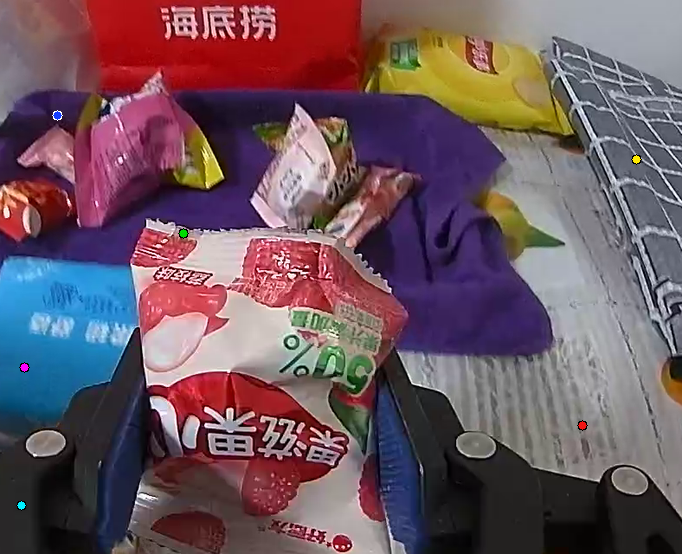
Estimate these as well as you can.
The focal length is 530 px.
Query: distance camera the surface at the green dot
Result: Its depth is about 0.112m.
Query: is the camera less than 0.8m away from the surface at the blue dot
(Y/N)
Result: Y.
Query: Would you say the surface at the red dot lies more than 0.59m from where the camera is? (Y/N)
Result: N.
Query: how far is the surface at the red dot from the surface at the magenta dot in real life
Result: I'd say 0.265m.
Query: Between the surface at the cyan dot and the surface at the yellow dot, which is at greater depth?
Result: Looks like the surface at the yellow dot.
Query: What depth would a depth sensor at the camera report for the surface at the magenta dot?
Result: Approximately 0.192m.
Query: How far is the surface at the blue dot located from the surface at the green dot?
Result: Roughly 0.369m.
